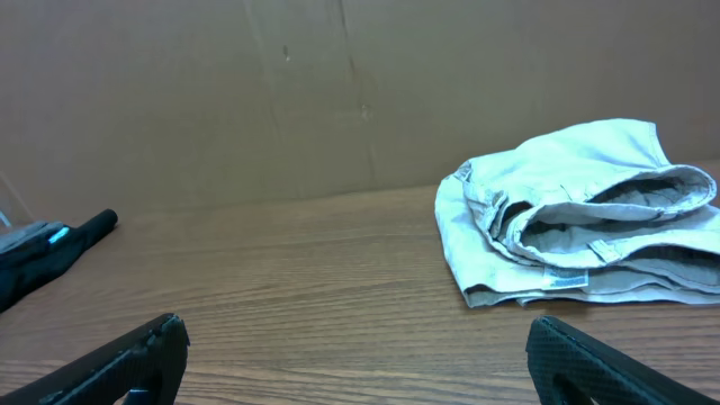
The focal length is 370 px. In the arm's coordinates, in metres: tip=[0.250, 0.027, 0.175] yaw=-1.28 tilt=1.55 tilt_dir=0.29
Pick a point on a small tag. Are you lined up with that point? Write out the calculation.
Small tag: pixel (560, 279)
Going straight down, the gripper lands: below the image
Offset right in the image ≈ 0.158 m
Offset up in the image ≈ 0.196 m
Image right, in the arm's axes = (cos(yaw), sin(yaw)) = (cos(-1.28), sin(-1.28)) = (0.287, -0.958)
Image up, in the arm's axes = (-sin(yaw), cos(yaw)) = (0.958, 0.287)
Move = offset right * image right + offset up * image up = 0.158 * (0.287, -0.958) + 0.196 * (0.958, 0.287) = (0.233, -0.095) m
New position = tip + move = (0.250, 0.027) + (0.233, -0.095) = (0.483, -0.068) m
Length of the move = sqrt(0.233^2 + (-0.095)^2) = 0.252 m
Lined up (within 0.02 m)? 0.252 >= 0.02, so no
